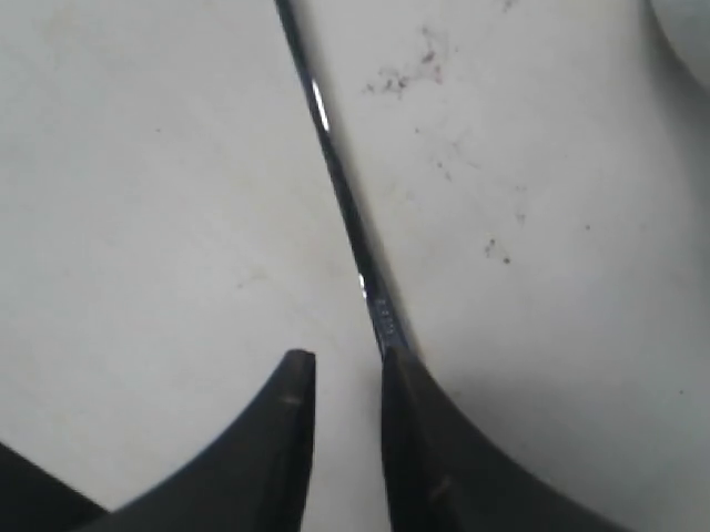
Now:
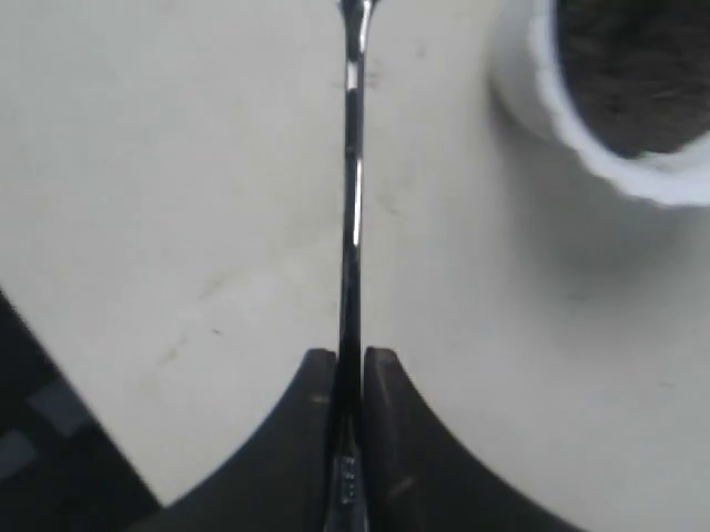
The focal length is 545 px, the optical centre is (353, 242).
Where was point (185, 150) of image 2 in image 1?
[189, 227]
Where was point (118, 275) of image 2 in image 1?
[148, 400]
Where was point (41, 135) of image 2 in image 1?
out of view
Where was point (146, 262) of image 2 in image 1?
[180, 379]
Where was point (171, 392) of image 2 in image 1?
hidden
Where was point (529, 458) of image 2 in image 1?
out of view
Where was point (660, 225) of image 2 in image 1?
out of view
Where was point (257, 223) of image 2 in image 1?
[319, 306]
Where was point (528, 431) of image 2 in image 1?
out of view
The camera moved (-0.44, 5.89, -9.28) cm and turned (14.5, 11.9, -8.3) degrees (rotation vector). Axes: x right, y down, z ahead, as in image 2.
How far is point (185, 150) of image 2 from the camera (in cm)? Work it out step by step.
Same point in image 1: (189, 227)
Lens distortion: small
With the camera's turn undone = (189, 227) rotated by (-14.5, -11.9, 8.3) degrees = (44, 337)
Disparity in y = 337 - 150 = 187 px
Pixels from centre = 337 - 242 = 95 px
Depth = (focal length * move down - pixels from centre * move ahead) / disparity = (545 * 5.89 - 95 * (-9.28)) / 187 = (3210.05 - (-881.6)) / 187 = 4091.65 / 187 = 21.9 cm
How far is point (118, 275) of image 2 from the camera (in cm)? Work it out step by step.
Same point in image 1: (148, 400)
Lens distortion: small
With the camera's turn undone = (148, 400) rotated by (-14.5, -11.9, 8.3) degrees = (-68, 546)
Disparity in y = 546 - 275 = 271 px
Pixels from centre = 546 - 242 = 304 px
Depth = (focal length * move down - pixels from centre * move ahead) / disparity = (545 * 5.89 - 304 * (-9.28)) / 271 = (3210.05 - (-2821.12)) / 271 = 6031.17 / 271 = 22.3 cm
